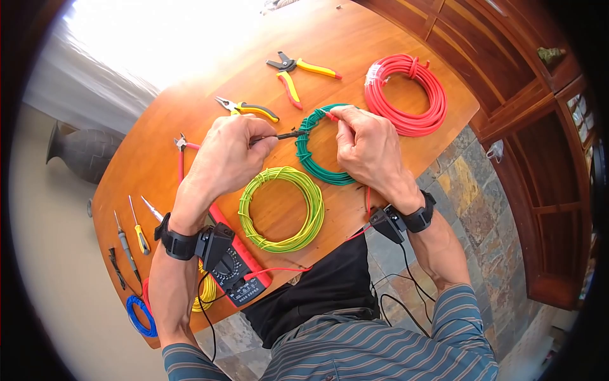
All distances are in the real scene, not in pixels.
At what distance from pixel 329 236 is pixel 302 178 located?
102mm

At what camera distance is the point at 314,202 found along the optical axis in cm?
30.0

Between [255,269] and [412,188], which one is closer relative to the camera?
[412,188]

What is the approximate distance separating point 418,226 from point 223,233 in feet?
0.857

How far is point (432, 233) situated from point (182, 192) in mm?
327

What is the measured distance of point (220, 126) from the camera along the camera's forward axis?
0.195 m

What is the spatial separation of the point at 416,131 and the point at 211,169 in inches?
12.90

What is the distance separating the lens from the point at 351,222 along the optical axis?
0.306 m

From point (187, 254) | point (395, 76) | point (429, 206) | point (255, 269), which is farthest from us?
point (395, 76)

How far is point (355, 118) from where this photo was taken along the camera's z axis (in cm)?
23.1

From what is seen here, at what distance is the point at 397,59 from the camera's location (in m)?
0.289

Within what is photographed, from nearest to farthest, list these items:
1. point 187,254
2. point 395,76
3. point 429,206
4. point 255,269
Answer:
point 187,254, point 429,206, point 255,269, point 395,76

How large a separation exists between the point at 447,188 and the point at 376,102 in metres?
1.019

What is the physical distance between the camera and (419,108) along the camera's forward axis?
12.44 inches

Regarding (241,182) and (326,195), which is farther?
(326,195)

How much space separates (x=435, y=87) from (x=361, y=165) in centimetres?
25.3

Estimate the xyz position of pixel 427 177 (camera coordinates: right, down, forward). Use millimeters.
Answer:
(712, -65, 997)

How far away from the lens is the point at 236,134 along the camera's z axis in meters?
0.192

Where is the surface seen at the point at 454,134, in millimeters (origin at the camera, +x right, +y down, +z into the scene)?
(303, -113, 306)

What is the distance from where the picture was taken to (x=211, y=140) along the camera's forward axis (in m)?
0.191

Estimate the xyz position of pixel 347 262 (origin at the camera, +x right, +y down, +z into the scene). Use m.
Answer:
(0.105, 0.195, 0.481)

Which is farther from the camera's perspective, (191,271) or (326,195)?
(326,195)

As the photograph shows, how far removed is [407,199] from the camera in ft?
0.748
